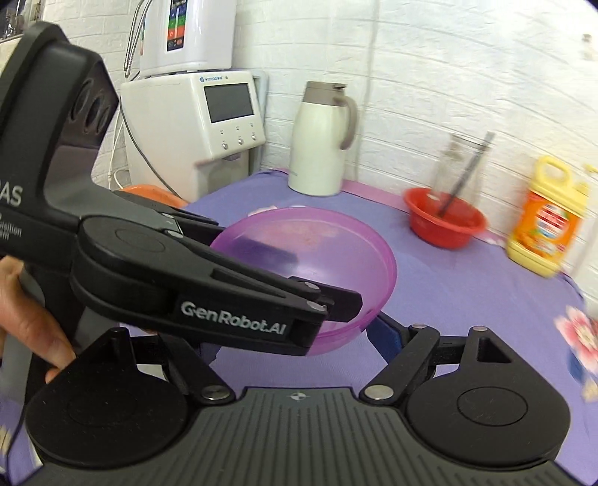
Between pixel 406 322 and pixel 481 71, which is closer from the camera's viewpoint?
pixel 406 322

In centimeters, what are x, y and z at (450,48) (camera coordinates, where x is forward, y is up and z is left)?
(42.5, 42.0, -32.6)

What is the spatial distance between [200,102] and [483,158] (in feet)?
1.959

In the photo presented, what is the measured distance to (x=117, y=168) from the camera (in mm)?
840

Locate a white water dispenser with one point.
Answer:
(194,126)

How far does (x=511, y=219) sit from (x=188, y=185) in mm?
816

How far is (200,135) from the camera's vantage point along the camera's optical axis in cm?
58.2

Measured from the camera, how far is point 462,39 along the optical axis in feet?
1.311

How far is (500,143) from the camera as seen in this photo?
1.524 feet

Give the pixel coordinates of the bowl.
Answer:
(336, 254)

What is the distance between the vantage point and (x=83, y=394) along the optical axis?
4.3 centimetres

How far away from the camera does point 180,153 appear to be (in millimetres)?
646

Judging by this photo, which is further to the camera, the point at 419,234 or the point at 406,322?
the point at 419,234

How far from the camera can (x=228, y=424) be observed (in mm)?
46

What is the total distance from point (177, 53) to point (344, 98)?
1.435 feet

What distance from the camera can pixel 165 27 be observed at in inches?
19.99

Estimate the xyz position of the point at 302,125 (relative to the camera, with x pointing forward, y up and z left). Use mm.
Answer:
(565, 254, -7)

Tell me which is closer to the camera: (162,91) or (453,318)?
(453,318)

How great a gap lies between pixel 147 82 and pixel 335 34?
51.1cm
